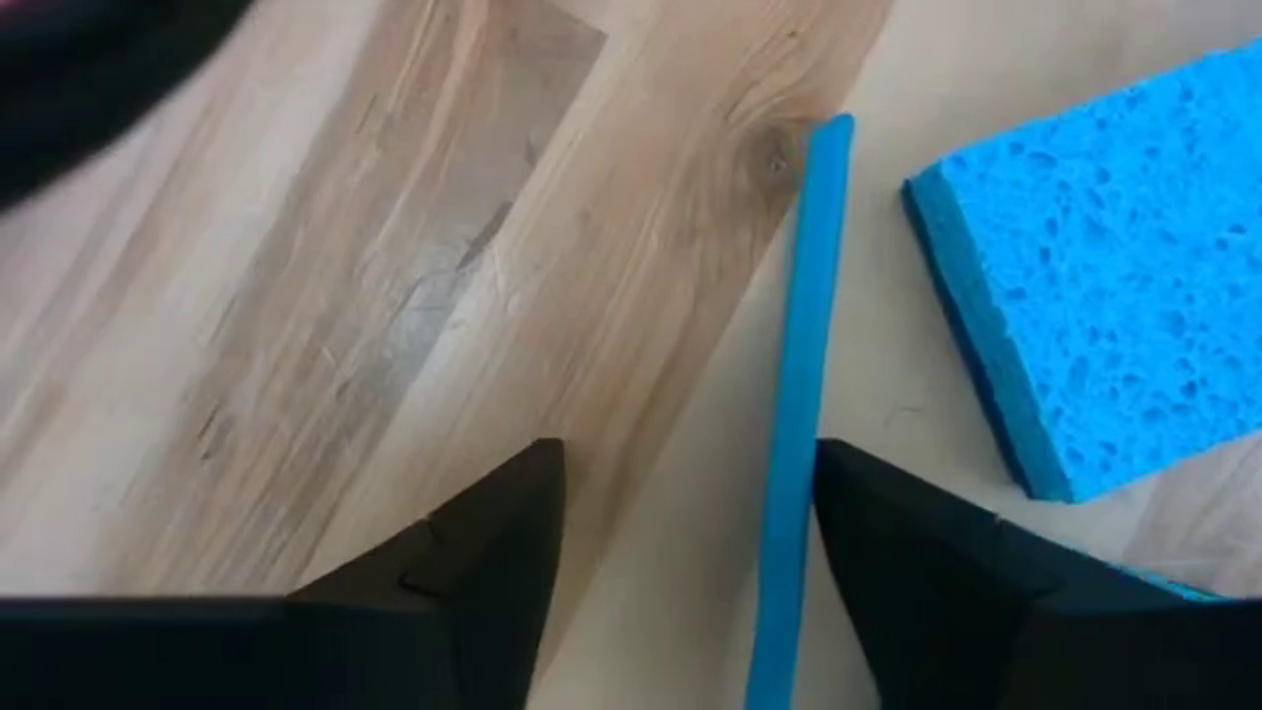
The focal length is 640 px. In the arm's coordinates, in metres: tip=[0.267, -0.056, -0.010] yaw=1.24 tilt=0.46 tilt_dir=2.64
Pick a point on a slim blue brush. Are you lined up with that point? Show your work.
Slim blue brush: pixel (797, 395)
Spot straight below the gripper: (692, 471)
Error right in the picture ≈ 0.015 m
Error up in the picture ≈ 0.012 m
Picture right, in the arm's axes = (cos(yaw), sin(yaw)) = (cos(1.24), sin(1.24)) = (0.325, 0.946)
Picture up, in the arm's axes = (-sin(yaw), cos(yaw)) = (-0.946, 0.325)
Move = error right × picture right + error up × picture up = 0.015 × (0.325, 0.946) + 0.012 × (-0.946, 0.325) = (-0.006, 0.018) m
Target = tip + move = (0.267, -0.056) + (-0.006, 0.018) = (0.261, -0.038) m
Distance to move = √((-0.006)² + 0.018²) = 0.019 m
Lined up (within 0.02 m)? 0.019 < 0.02, so yes
